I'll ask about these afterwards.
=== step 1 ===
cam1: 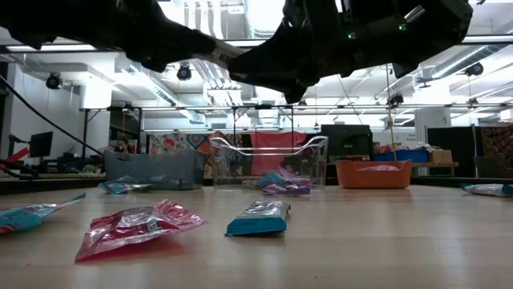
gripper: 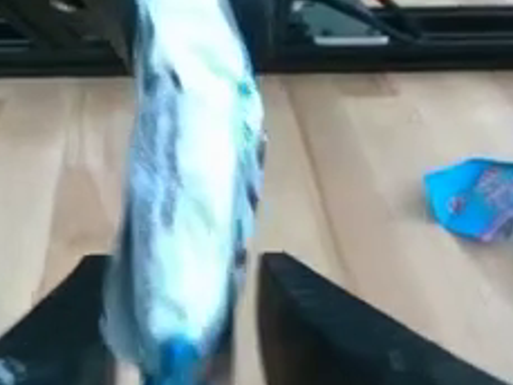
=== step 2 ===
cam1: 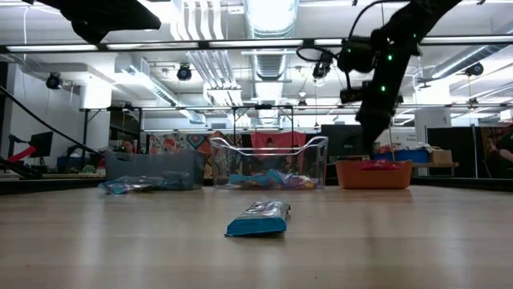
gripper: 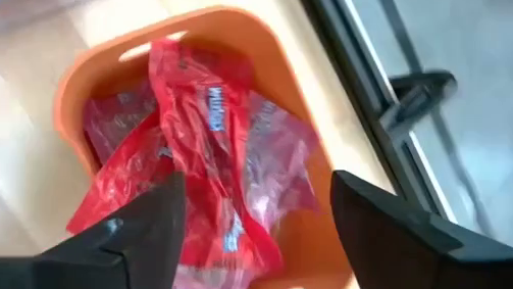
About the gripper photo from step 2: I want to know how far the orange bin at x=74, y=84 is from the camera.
5.0 inches

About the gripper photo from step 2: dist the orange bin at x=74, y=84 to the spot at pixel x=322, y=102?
6.6 inches

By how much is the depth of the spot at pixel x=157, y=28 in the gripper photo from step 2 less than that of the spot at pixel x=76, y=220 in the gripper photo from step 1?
9.1 inches

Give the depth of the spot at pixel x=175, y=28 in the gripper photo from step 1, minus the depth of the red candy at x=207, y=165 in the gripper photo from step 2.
-2.2 inches

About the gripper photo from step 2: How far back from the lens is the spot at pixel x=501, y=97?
71.3 inches

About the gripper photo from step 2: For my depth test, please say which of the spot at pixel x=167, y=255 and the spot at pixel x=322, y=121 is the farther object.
the spot at pixel x=322, y=121

